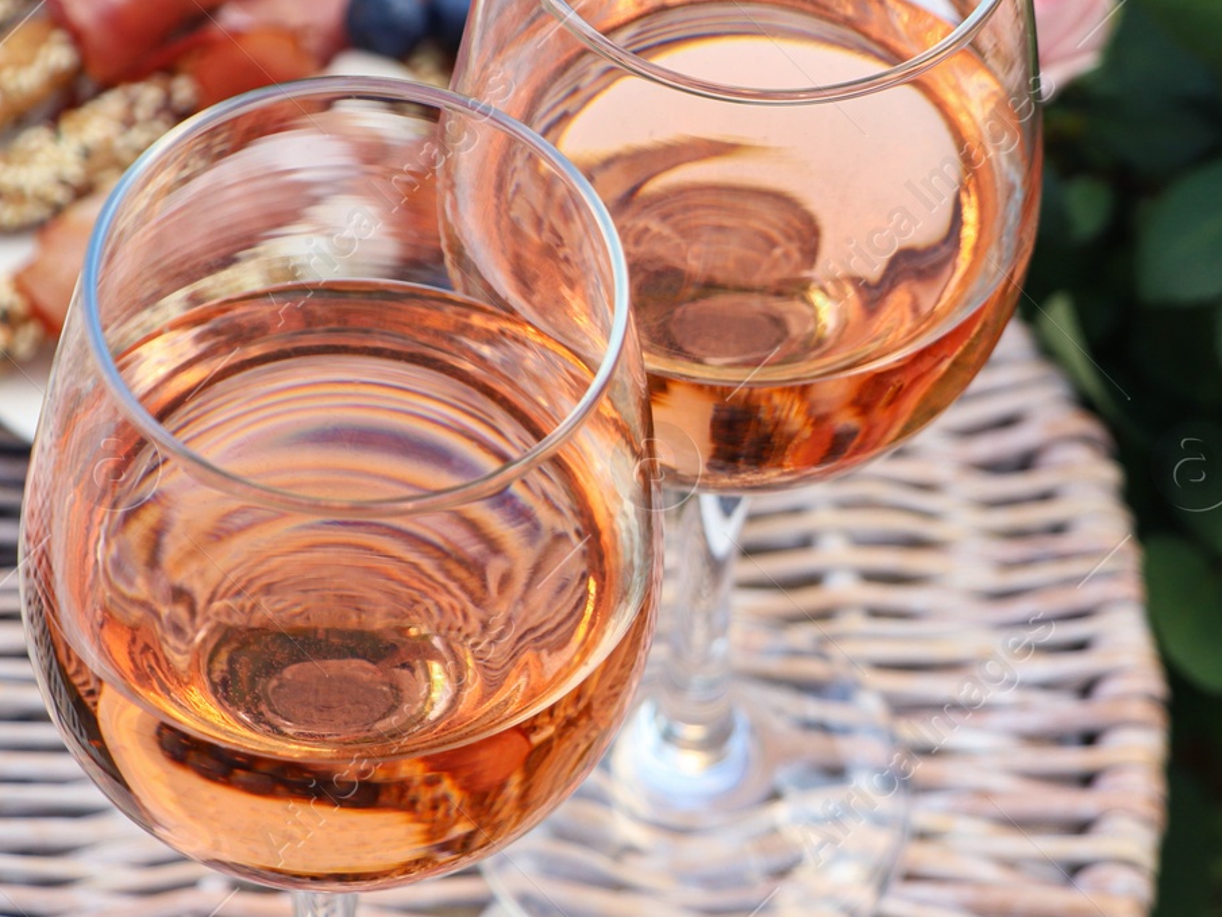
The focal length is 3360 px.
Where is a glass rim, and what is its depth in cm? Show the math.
Location: (363, 95)
Endpoints: (83, 276), (631, 315)
Apparent size = sqrt((631 - 83)**2 + (315 - 276)**2) = 549 px
True size ~ 6.8 cm
Distance = focal length * true size / apparent size = 3360 * 6.8 / 549 = 41.6 cm
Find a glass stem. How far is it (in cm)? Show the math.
Location: (700, 635)
Endpoints: (692, 771), (709, 494)
Apparent size = sqrt((709 - 692)**2 + (771 - 494)**2) = 278 px
True size ~ 4.5 cm
Distance = focal length * true size / apparent size = 3360 * 4.5 / 278 = 54.4 cm
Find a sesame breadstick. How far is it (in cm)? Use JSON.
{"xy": [73, 153], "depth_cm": 59.2}
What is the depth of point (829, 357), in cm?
45.5
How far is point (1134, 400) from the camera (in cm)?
72.5
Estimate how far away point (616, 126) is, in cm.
45.7
